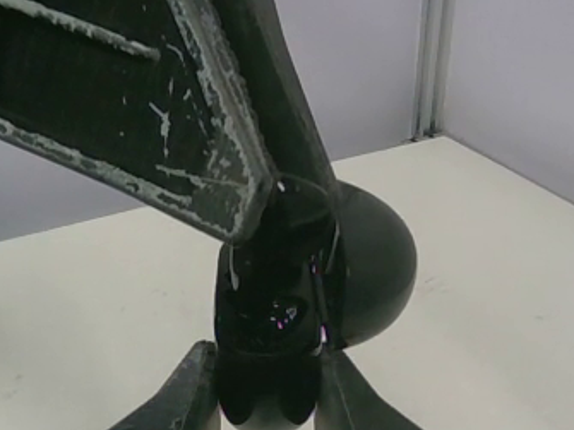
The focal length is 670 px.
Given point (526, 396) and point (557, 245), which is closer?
point (526, 396)

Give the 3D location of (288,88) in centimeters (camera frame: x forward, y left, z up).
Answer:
(12.9, 0.0, 2.4)

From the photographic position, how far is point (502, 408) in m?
0.46

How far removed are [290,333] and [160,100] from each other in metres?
0.05

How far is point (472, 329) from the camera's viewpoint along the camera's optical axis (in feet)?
1.76

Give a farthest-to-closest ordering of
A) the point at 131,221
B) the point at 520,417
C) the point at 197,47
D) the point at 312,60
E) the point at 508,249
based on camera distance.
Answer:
the point at 312,60
the point at 131,221
the point at 508,249
the point at 520,417
the point at 197,47

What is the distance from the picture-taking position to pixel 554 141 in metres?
0.76

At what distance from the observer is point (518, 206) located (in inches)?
28.39

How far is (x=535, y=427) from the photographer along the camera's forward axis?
0.44 meters

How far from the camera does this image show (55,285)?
1.972 ft

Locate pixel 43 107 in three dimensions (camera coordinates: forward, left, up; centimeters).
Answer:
(12.7, 4.6, 2.0)

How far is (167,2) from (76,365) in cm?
44.3

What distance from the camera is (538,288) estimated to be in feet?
1.92

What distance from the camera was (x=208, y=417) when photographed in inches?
4.20

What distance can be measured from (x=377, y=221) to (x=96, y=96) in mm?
58

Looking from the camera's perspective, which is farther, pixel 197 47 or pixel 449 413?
pixel 449 413

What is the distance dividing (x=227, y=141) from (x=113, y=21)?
0.03 metres

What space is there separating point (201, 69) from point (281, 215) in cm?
3.0

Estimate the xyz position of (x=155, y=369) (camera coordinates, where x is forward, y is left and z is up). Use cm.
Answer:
(50.0, 10.1, -11.8)

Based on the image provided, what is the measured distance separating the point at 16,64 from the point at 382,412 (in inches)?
3.73

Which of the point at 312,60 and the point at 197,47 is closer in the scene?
the point at 197,47

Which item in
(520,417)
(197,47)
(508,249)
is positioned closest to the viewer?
(197,47)

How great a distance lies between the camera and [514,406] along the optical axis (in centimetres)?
46.1
